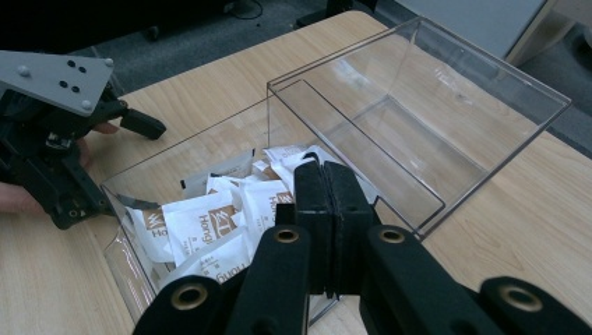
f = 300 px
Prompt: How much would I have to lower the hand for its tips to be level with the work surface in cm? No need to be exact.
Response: 17 cm.

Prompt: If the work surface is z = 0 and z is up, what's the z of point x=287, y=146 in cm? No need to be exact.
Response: 5 cm.

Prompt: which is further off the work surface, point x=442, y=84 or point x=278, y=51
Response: Point x=442, y=84.

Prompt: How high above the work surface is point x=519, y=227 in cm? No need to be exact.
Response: 0 cm.

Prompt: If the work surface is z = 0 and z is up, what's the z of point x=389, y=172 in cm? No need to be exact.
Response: 10 cm.

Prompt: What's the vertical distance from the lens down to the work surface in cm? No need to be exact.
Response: 27 cm.

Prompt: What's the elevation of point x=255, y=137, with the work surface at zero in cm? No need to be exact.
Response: 5 cm.

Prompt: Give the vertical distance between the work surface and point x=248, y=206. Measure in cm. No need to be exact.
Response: 7 cm.

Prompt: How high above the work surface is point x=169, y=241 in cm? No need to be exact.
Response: 7 cm.

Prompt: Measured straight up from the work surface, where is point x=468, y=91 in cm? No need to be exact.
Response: 7 cm.

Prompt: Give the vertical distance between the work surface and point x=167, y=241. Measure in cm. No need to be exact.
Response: 6 cm.

